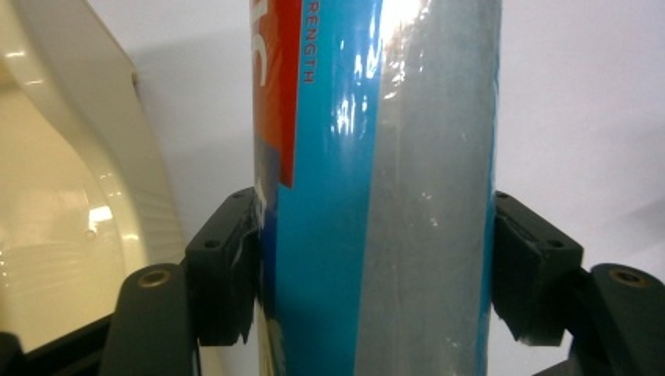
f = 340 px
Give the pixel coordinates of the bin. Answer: <69, 195>
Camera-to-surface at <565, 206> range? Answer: 0.37 metres
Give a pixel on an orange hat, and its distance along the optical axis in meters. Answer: orange hat not found
